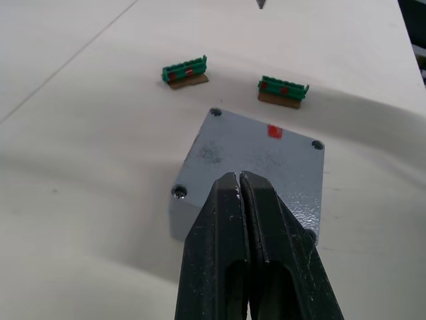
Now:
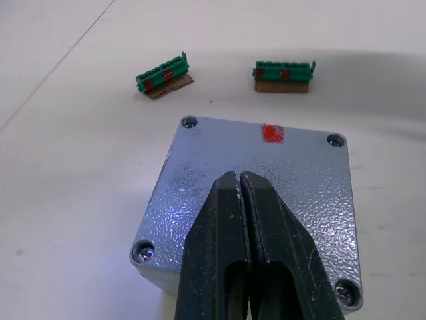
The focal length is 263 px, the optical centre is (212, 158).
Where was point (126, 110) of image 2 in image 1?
[150, 94]
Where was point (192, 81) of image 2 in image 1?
[207, 80]
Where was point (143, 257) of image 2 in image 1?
[176, 196]
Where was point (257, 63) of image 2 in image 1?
[263, 77]
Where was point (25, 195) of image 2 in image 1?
[62, 147]
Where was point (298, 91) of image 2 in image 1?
[291, 106]
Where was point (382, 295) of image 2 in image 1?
[329, 260]
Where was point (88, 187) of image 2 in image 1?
[116, 149]
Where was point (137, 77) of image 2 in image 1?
[164, 68]
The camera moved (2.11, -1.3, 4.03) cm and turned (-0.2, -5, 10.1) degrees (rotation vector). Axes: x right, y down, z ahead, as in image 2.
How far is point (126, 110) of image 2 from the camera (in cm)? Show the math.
In image 1: (150, 94)
Lens distortion: small
Without the rotation = (150, 94) rotated by (0.2, 5, -10.1) degrees = (164, 104)
Shift in x = 164 - 126 = 38 px
Pixels from centre = 164 - 212 = -48 px
Depth = (focal length * move right - pixels from centre * move ahead) / shift = (263 * 2.11 - (-48) * 4.03) / 38 = (554.93 - (-193.44)) / 38 = 748.37 / 38 = 19.7 cm
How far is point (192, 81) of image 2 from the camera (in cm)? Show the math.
In image 1: (207, 80)
Lens distortion: small
Without the rotation = (207, 80) rotated by (0.2, 5, -10.1) degrees = (216, 79)
Shift in x = 216 - 192 = 24 px
Pixels from centre = 216 - 212 = 4 px
Depth = (focal length * move right - pixels from centre * move ahead) / shift = (263 * 2.11 - 4 * 4.03) / 24 = (554.93 - 16.12) / 24 = 538.81 / 24 = 22.5 cm
